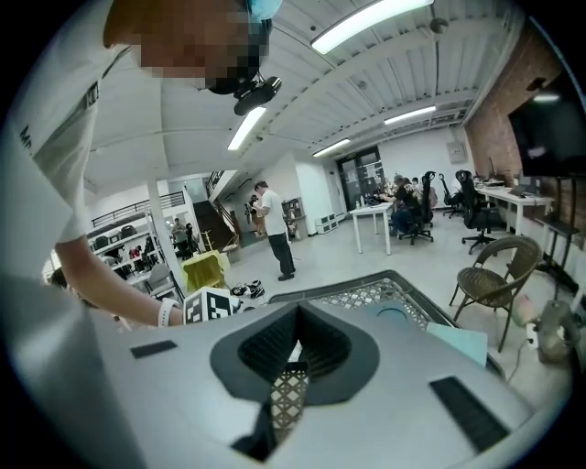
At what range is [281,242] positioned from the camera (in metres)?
1.986

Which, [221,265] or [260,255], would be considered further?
[260,255]

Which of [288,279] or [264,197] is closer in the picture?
[264,197]

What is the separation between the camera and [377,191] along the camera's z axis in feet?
9.558

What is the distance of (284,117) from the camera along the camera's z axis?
2.170 m

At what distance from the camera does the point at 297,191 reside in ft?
13.746

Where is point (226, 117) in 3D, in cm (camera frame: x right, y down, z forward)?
(-121.6, -197.0, 182.7)

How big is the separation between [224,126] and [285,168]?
93.43 inches

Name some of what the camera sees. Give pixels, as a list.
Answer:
- wicker chair (490,285)

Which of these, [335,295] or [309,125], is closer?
[335,295]

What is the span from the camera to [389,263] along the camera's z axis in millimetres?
1756

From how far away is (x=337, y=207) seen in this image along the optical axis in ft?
17.608

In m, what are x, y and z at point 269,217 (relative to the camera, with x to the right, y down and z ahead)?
(-0.382, -0.198, 1.895)

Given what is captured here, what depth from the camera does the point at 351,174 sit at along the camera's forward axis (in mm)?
4990

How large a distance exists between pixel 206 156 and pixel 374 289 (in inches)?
159.68

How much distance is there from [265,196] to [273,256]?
191.8 cm

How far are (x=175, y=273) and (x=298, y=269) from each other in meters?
2.886

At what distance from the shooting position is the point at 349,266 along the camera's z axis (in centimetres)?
204.0
